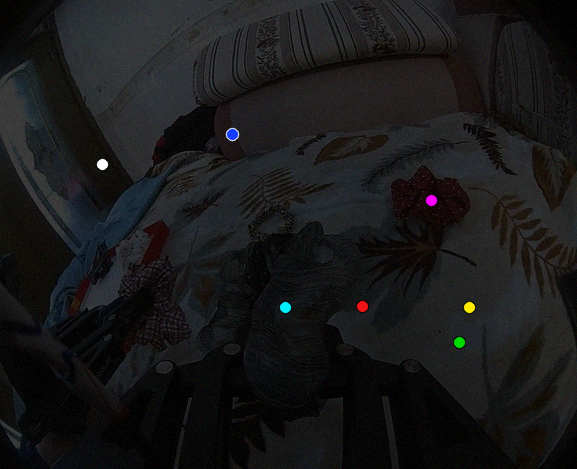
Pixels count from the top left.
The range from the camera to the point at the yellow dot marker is 12 centimeters.
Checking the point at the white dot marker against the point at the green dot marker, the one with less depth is the point at the green dot marker.
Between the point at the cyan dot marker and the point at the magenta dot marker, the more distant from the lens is the point at the magenta dot marker.
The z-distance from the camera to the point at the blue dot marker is 59 centimeters.
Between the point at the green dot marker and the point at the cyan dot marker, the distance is 14 centimeters.
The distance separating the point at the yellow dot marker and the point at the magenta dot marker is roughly 11 centimeters.
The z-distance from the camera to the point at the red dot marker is 17 centimeters.
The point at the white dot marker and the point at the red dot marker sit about 147 centimeters from each other.
